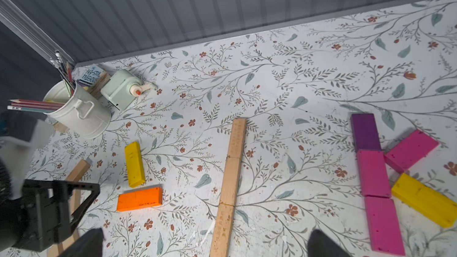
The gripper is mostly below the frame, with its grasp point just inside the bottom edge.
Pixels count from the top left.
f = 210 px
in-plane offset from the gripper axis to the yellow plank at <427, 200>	Right by 27 cm / down by 11 cm.
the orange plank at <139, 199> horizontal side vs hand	Left.
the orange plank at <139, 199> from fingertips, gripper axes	Left by 13 cm / down by 21 cm / forward by 23 cm.
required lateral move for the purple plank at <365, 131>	Right.
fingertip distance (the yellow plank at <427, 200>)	32 cm.
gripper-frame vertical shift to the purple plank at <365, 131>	Down by 6 cm.
